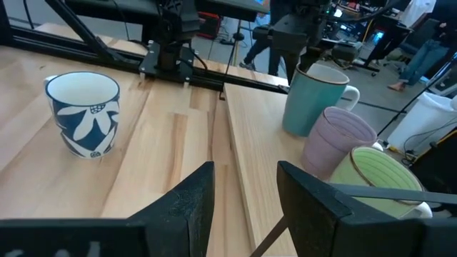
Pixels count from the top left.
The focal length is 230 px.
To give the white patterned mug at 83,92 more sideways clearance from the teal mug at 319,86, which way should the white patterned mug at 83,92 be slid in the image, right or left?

left

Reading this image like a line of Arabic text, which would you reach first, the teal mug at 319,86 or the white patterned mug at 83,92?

the teal mug

